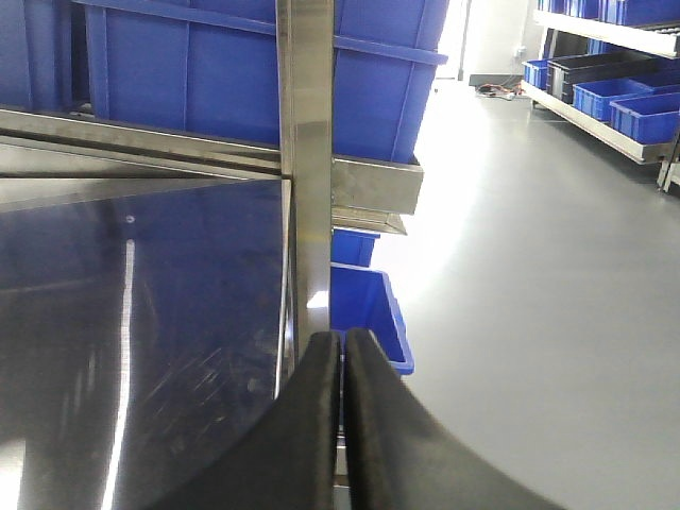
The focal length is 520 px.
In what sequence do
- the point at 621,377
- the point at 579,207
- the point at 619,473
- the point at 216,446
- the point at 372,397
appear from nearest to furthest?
the point at 372,397, the point at 216,446, the point at 619,473, the point at 621,377, the point at 579,207

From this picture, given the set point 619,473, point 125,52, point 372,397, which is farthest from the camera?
point 619,473

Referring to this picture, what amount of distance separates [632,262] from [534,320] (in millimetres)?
677

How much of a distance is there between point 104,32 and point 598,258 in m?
2.06

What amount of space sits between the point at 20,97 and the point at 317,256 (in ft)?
1.47

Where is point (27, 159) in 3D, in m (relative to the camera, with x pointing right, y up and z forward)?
(-0.387, 0.097, 0.657)

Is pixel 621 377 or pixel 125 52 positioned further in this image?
pixel 621 377

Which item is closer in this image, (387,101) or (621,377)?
(387,101)

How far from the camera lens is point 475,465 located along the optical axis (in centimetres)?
6.9

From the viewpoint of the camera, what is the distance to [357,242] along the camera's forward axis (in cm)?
136.1

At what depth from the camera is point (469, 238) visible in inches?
92.22

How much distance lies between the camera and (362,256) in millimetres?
1373

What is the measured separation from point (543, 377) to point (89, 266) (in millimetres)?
1391

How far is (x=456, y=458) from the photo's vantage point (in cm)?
7.1

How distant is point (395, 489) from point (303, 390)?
31 millimetres

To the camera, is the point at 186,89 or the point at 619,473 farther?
the point at 619,473

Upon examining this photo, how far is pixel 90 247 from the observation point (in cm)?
48.7

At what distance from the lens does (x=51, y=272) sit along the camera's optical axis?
443mm

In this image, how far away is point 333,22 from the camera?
585 millimetres

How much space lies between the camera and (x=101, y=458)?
273mm

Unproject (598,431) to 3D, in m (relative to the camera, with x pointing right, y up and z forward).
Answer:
(0.653, -0.492, 1.346)

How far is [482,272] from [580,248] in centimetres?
51.7

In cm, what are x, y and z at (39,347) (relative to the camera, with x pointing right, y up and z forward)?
(-19.9, -7.3, 35.2)
